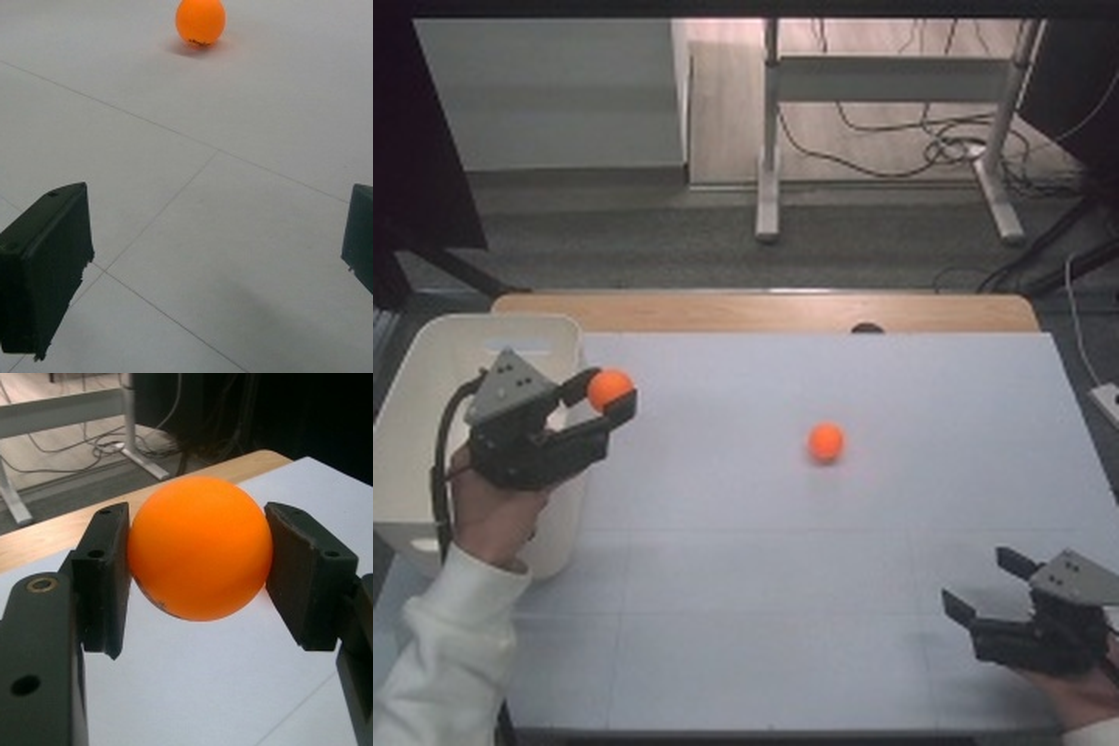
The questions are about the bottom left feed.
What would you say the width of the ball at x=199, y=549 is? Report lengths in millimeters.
45 mm
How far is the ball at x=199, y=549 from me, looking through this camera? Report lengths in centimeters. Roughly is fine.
10 cm
